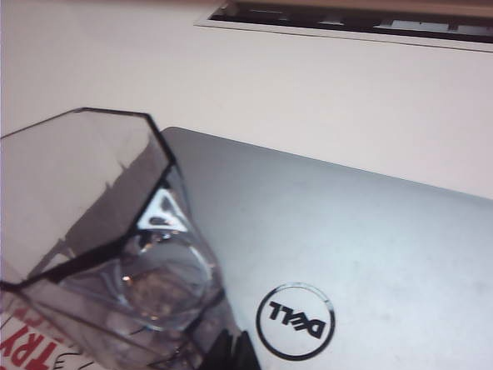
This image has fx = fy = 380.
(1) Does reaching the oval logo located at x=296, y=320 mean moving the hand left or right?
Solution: Right
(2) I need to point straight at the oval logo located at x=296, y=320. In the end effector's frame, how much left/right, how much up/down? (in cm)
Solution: 2.0 cm to the right, then 7.2 cm down
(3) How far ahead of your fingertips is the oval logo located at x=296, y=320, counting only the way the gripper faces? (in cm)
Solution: About 7.1 cm
